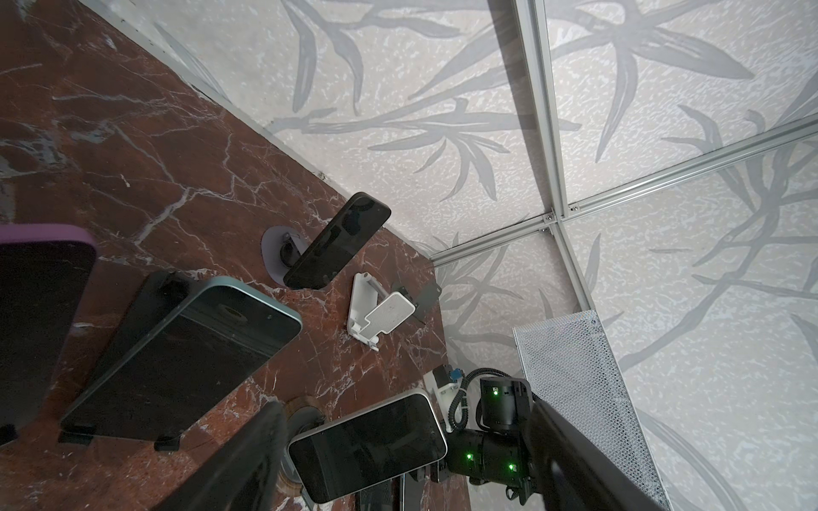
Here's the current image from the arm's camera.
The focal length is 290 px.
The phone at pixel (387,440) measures 0.07 metres across.
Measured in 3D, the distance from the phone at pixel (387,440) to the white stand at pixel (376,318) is 0.20 metres.
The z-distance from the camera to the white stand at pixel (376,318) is 0.46 metres.
